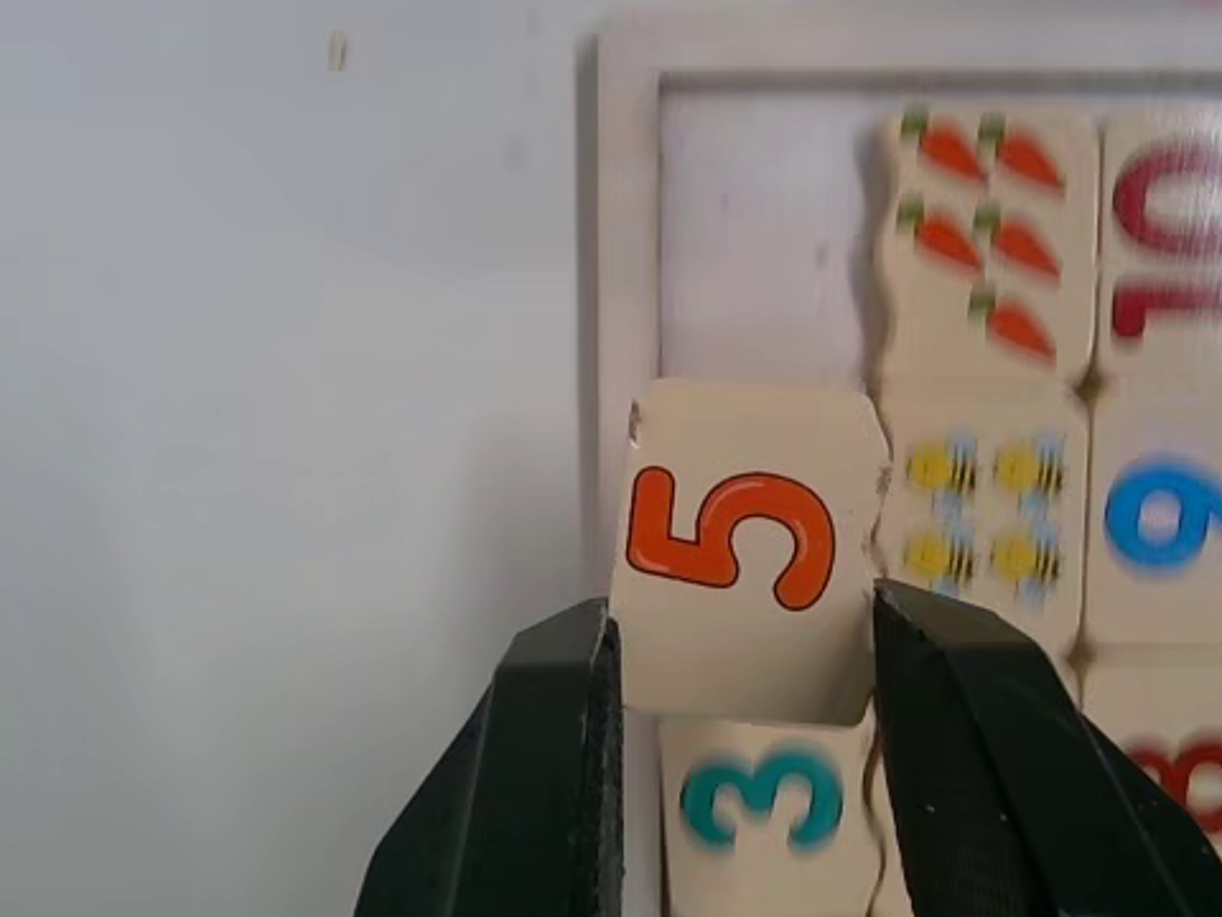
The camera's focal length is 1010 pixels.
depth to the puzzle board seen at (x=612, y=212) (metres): 0.132
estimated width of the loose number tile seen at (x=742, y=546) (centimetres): 2.5
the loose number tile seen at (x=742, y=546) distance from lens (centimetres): 9.7
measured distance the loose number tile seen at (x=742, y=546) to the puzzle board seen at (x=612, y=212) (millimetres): 57
